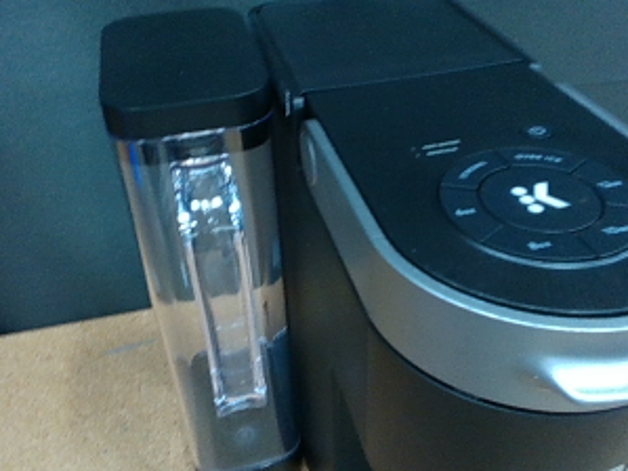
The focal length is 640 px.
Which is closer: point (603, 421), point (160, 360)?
Point (603, 421).
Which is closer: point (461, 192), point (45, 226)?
Point (461, 192).
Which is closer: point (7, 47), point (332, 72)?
Point (332, 72).
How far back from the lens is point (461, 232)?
20.1 cm.
